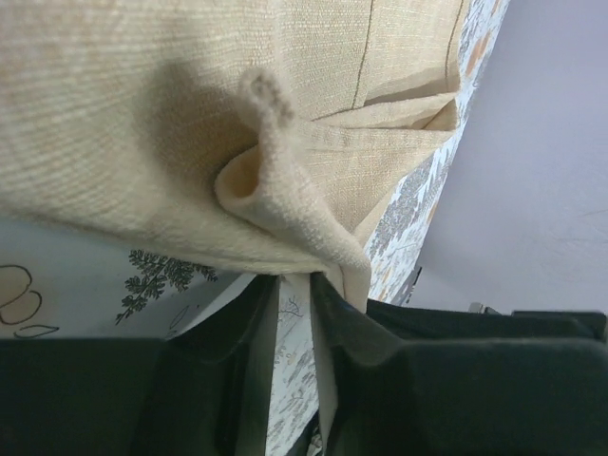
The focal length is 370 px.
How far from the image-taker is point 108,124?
69mm

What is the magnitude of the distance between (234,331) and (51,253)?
0.141 ft

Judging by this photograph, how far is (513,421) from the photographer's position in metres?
0.029

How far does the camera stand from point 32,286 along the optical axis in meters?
0.079

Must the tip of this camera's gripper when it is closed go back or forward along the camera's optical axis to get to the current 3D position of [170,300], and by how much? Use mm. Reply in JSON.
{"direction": "back", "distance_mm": 29}

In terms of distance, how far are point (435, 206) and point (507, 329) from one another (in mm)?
423

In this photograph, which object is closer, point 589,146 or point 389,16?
point 389,16

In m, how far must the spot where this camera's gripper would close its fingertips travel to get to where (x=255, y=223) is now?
0.045

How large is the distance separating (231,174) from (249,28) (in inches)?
1.48

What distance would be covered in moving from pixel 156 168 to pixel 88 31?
0.030 metres

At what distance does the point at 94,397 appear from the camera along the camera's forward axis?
0.030m

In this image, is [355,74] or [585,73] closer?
[355,74]

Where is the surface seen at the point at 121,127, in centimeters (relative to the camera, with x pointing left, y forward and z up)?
(3.4, 7.1, 2.0)

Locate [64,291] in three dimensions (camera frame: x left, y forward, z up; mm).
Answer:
(54, 86, -14)

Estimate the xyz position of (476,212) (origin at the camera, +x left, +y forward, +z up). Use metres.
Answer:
(-0.287, 0.592, 0.031)

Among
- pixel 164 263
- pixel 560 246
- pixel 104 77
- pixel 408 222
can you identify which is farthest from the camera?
pixel 560 246

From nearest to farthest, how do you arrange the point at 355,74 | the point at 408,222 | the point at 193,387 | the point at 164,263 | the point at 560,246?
the point at 193,387, the point at 164,263, the point at 355,74, the point at 408,222, the point at 560,246

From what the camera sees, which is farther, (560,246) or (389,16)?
(560,246)

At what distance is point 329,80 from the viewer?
0.482 feet

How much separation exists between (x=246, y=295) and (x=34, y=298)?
2.02 inches

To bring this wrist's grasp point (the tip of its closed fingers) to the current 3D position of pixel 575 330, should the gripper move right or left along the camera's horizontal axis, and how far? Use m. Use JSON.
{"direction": "right", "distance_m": 0.114}

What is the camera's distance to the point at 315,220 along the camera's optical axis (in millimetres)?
112

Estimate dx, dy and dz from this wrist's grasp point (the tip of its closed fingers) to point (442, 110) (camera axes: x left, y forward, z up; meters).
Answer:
(-0.098, 0.096, 0.098)

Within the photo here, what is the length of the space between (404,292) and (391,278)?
0.570 feet

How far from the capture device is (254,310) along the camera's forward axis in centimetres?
9.7

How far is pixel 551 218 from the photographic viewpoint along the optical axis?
1.762ft

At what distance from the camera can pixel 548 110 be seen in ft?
1.592
